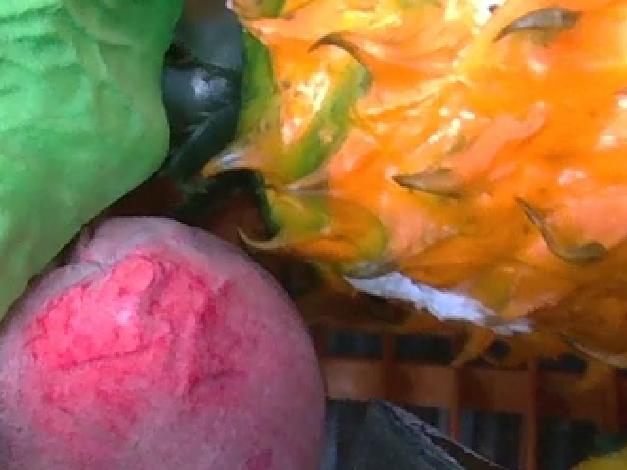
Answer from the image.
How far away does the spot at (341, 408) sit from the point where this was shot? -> About 0.195m from the camera.
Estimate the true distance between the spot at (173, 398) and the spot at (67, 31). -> Just about 0.058m.
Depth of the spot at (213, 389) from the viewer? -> About 0.129m from the camera.
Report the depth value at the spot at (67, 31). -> 0.119m.
